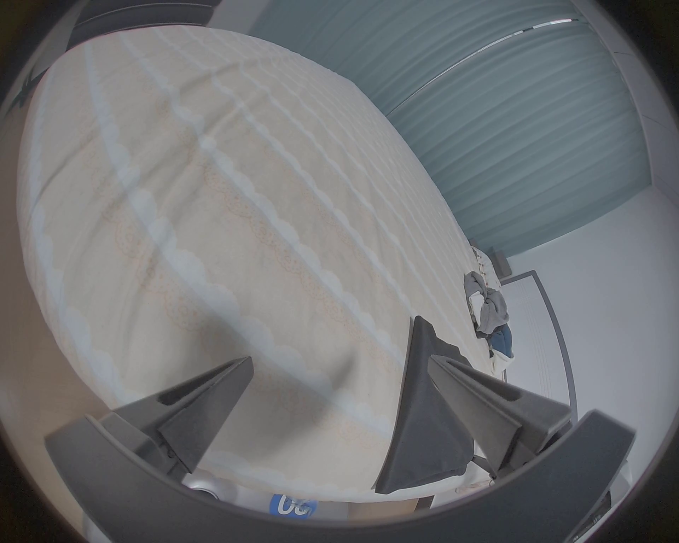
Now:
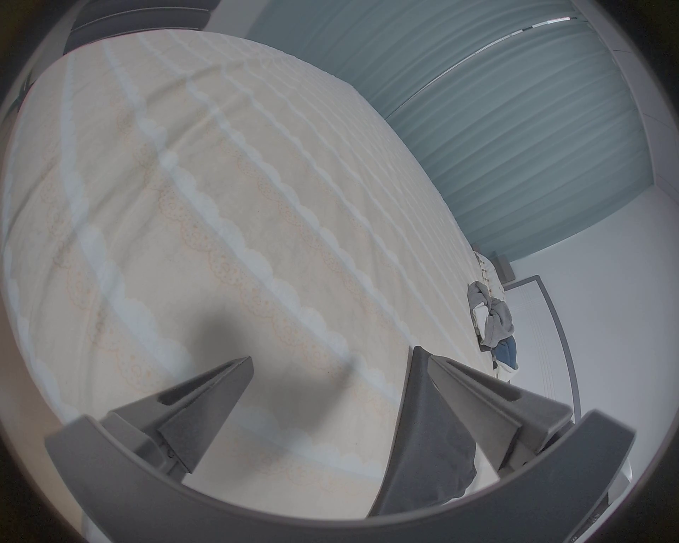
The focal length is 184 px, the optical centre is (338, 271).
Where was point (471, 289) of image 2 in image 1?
[468, 279]
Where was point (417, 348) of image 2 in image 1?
[418, 318]
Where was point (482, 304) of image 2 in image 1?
[477, 293]
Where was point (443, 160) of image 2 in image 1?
[441, 157]
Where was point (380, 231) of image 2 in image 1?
[383, 216]
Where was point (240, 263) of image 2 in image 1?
[274, 229]
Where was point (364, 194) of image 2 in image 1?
[369, 184]
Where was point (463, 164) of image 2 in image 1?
[461, 161]
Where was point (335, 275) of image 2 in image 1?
[348, 247]
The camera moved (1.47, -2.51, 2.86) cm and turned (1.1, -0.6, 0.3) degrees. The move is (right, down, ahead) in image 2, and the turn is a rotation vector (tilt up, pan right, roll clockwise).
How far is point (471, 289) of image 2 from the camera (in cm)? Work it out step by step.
Match in image 1: (468, 279)
Lens distortion: too large to triangulate
Depth ≈ 54.5 cm
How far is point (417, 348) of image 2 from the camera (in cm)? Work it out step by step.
Match in image 1: (418, 318)
Lens distortion: too large to triangulate
Depth ≈ 19.6 cm
